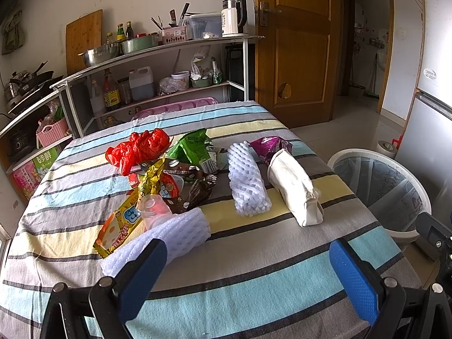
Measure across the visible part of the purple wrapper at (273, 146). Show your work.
Actual span ≈ 4.6 cm
Opposite edges: (257, 153), (287, 141)
Apparent span = √((287 − 257)² + (153 − 141)²) = 32 px
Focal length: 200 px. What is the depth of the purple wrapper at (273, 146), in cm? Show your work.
Depth = focal length × actual span ÷ apparent span = 200 × 4.6 ÷ 32 = 28.7 cm
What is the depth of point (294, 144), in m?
0.33
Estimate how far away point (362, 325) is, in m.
0.11
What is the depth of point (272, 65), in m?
1.14
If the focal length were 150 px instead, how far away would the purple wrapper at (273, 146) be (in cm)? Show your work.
Depth = focal length × actual span ÷ apparent span = 150 × 4.6 ÷ 32 = 21.6 cm
